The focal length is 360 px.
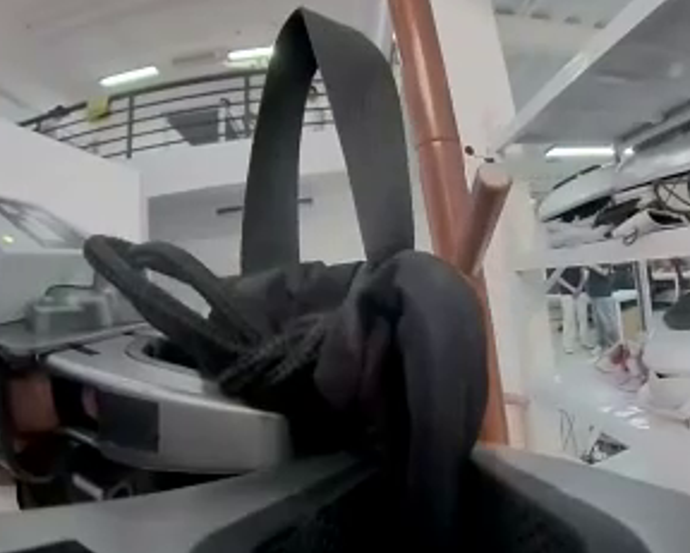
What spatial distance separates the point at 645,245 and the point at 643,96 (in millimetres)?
633

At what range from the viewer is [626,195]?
64.9 cm

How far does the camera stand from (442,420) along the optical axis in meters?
0.079

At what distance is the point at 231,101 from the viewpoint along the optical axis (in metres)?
4.288

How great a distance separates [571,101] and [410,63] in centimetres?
85.6

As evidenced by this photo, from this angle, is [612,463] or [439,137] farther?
[612,463]

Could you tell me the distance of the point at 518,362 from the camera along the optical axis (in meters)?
1.217

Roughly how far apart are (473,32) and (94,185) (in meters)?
2.464

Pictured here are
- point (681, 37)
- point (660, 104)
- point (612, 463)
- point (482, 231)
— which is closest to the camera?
point (482, 231)

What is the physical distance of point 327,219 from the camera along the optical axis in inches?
190.94

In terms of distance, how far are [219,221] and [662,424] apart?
497.8 cm

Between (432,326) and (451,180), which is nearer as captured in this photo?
(432,326)

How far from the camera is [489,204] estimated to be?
162 mm

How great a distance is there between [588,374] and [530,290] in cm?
36.6

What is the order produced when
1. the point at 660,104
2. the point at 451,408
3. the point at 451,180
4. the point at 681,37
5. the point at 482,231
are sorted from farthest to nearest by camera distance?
the point at 660,104 → the point at 681,37 → the point at 451,180 → the point at 482,231 → the point at 451,408

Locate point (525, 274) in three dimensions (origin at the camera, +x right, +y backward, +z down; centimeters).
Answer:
(64.8, -120.2, -0.6)

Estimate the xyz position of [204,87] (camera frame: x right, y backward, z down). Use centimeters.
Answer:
(-186.4, -433.6, -237.1)

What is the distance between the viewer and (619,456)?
1.212 meters

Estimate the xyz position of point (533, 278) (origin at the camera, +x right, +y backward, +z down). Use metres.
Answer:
(0.682, -1.208, 0.012)

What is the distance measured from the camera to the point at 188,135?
171.08 inches

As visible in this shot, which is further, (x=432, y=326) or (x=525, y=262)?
(x=525, y=262)

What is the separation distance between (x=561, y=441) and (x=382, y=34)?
101.45 inches

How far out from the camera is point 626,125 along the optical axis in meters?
1.036
